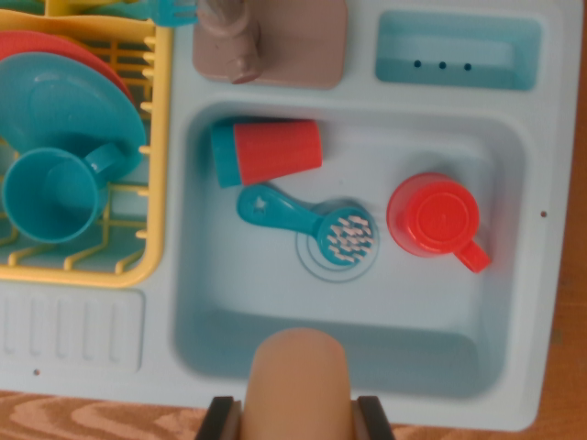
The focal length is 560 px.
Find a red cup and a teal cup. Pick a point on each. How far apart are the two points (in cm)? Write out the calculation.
Red cup: pixel (433, 213), depth: about 34.6 cm
Teal cup: pixel (53, 192), depth: about 38.0 cm
Gap in the image plane: about 24.9 cm
Depth gap = 38.0 - 34.6 = 3.4 cm
Total distance = sqrt(gap in the image plane^2 + depth gap^2) = sqrt(24.9^2 + 3.4^2) = 25.1 cm
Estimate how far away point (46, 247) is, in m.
0.363
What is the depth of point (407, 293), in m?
0.395
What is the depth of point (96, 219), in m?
0.363
